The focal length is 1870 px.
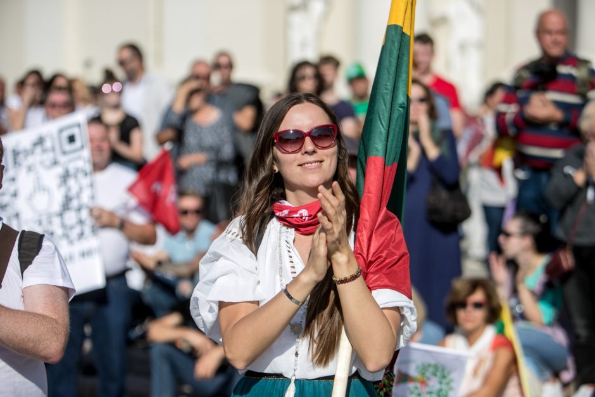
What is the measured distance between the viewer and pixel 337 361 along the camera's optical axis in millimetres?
5960

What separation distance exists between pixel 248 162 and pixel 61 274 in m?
0.82

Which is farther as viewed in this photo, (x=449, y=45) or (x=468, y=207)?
(x=449, y=45)

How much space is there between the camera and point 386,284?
5933 mm

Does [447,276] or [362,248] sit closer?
[362,248]

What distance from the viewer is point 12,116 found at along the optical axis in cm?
1778

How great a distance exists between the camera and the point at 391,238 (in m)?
6.12

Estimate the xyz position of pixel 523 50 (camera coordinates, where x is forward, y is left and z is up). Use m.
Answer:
(28.75, -3.46, 2.27)

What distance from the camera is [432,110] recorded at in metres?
13.1

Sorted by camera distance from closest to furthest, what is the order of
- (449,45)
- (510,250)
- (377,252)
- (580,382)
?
(377,252)
(580,382)
(510,250)
(449,45)

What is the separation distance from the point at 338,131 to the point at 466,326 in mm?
4812

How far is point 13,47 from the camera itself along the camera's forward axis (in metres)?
29.4

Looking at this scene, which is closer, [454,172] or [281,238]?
[281,238]

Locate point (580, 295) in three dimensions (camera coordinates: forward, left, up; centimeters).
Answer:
(1272, -192, -66)

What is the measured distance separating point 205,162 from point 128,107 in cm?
330

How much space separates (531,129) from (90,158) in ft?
12.4

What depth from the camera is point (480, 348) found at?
1081cm

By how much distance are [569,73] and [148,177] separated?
3.47m

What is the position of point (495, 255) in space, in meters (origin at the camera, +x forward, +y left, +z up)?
(13.72, -1.45, -0.42)

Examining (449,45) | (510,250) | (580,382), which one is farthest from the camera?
(449,45)

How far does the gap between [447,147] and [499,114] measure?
153 cm

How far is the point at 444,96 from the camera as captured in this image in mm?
14336

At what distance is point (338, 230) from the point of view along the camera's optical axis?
5582 millimetres
